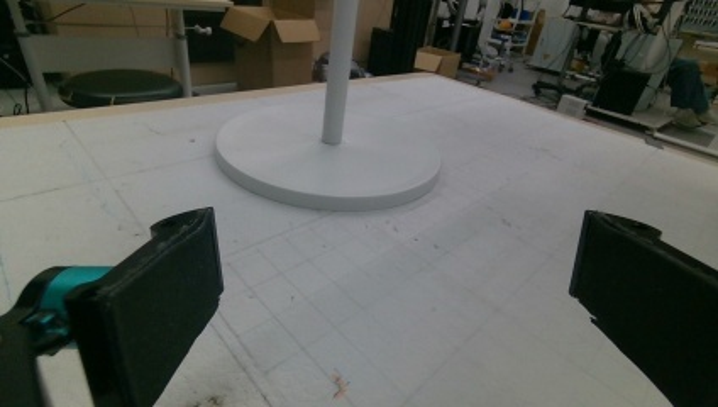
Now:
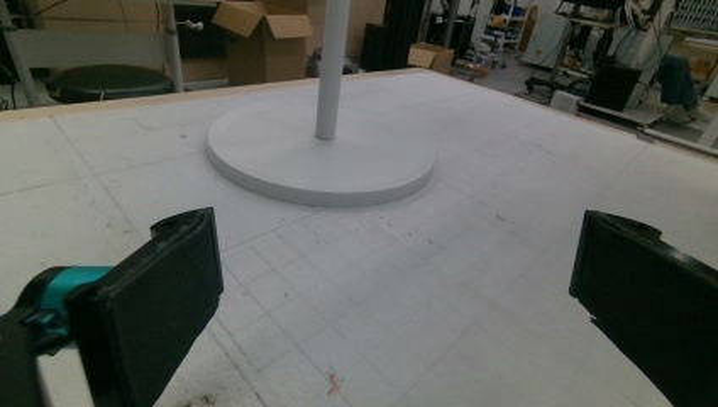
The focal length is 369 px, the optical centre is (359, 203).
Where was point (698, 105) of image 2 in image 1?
[709, 109]
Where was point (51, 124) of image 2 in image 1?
[64, 129]
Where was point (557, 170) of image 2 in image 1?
[564, 175]
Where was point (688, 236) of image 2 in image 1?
[697, 242]
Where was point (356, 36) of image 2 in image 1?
[363, 40]
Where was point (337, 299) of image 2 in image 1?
[343, 302]
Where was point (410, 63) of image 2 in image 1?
[417, 67]
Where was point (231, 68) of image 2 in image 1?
[238, 72]
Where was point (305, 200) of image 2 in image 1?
[312, 205]
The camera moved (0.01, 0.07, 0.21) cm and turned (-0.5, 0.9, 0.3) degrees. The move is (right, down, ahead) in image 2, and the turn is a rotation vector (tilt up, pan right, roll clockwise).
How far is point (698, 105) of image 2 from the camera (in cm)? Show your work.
Same point in image 1: (709, 109)
Lens distortion: small
With the camera's turn undone = (709, 109) rotated by (0.5, -0.9, -0.3) degrees = (698, 105)
Parallax in x = 698 - 698 = 0 px, too small to triangulate
Estimated depth: about 303.8 cm
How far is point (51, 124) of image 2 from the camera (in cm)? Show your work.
Same point in image 1: (64, 129)
Lens distortion: small
With the camera's turn undone = (64, 129) rotated by (0.5, -0.9, -0.3) degrees = (53, 126)
Parallax in x = 53 - 51 = 2 px, too small to triangulate
Estimated depth: about 32.1 cm
